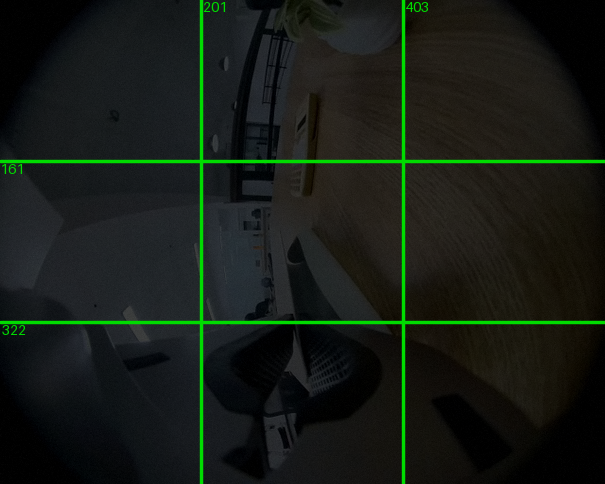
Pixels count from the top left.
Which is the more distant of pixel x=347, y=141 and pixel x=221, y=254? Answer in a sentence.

That's pixel x=221, y=254.

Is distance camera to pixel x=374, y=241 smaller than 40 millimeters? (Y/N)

N

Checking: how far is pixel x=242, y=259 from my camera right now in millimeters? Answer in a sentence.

Its depth is about 5141 millimeters.

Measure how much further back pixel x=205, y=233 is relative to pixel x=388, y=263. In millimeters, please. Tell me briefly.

By about 4544 millimeters.

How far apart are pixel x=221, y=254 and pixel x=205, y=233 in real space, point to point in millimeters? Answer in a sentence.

I get 993 millimeters.

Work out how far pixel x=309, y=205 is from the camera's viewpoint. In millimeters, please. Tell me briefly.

Approximately 203 millimeters.

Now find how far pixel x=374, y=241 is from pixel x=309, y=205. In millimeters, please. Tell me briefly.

133 millimeters or so.

